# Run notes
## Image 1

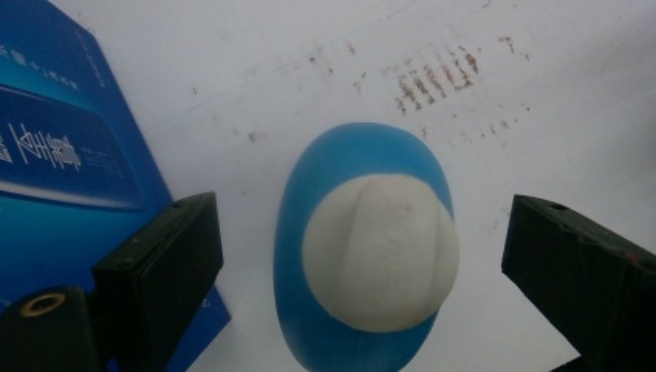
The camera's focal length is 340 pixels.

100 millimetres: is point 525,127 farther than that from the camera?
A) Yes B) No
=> A) Yes
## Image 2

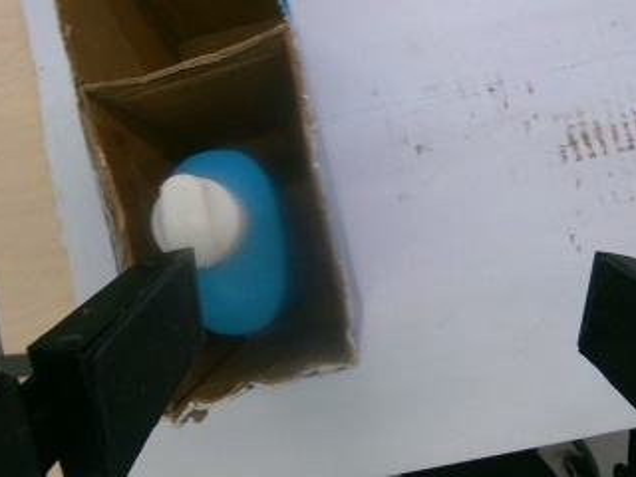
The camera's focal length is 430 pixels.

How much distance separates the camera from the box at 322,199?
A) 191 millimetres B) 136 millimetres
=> A) 191 millimetres
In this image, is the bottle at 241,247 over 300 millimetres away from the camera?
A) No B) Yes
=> A) No
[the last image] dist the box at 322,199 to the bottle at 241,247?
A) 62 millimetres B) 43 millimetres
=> B) 43 millimetres
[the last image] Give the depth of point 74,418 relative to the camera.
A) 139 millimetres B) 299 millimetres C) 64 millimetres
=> C) 64 millimetres
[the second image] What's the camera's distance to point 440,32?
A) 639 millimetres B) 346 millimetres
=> B) 346 millimetres
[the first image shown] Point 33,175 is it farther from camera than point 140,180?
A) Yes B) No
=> B) No
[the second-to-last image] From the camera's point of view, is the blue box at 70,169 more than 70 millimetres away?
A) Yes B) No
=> A) Yes
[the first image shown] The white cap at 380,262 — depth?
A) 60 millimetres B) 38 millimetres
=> A) 60 millimetres
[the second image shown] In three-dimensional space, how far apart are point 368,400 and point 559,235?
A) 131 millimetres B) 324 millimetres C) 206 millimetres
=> C) 206 millimetres
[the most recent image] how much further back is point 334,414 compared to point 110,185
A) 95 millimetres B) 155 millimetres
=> B) 155 millimetres
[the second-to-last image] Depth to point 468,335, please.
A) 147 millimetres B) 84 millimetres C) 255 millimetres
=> C) 255 millimetres
